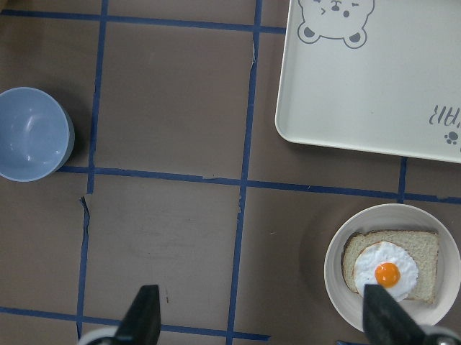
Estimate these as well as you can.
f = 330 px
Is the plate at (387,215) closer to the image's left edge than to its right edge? no
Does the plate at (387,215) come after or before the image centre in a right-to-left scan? before
